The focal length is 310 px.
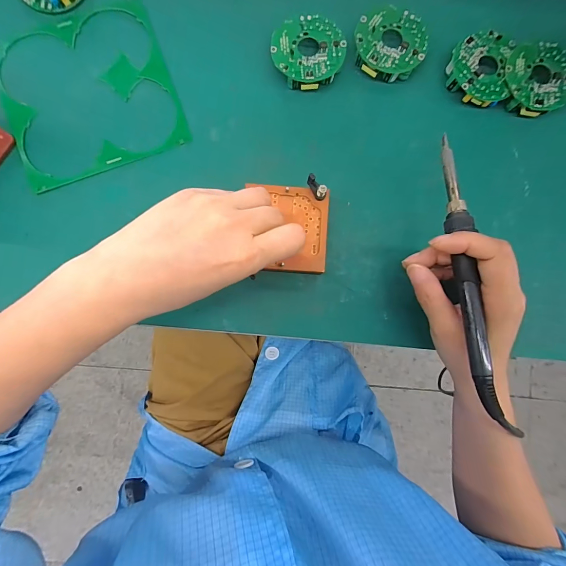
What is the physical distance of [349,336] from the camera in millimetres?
271

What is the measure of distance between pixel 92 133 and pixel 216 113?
112mm

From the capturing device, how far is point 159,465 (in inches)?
15.34

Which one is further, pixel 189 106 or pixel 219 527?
pixel 189 106

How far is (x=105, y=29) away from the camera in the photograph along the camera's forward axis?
279mm

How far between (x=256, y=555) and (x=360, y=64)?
0.40m

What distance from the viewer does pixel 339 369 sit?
0.43 metres

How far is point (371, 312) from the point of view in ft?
0.90

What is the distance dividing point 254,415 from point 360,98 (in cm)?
36.9

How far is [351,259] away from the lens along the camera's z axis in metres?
0.28

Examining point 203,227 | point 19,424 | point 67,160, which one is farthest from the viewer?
point 67,160

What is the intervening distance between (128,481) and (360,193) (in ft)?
1.47

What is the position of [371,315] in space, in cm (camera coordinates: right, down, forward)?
(7.9, 2.9, 27.4)

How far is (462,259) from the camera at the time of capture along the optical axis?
0.22m

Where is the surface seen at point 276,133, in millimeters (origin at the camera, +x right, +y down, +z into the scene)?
(-6, -138, 284)

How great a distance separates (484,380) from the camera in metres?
0.20

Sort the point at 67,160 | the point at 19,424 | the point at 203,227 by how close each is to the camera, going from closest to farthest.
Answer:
the point at 203,227 → the point at 19,424 → the point at 67,160

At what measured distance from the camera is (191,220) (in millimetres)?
172

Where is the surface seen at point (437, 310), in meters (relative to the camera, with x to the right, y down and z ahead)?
(0.114, 0.020, 0.227)

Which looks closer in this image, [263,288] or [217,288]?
[217,288]

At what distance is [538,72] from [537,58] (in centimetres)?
1.3

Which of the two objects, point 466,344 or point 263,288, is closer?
point 466,344

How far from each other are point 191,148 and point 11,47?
184 millimetres
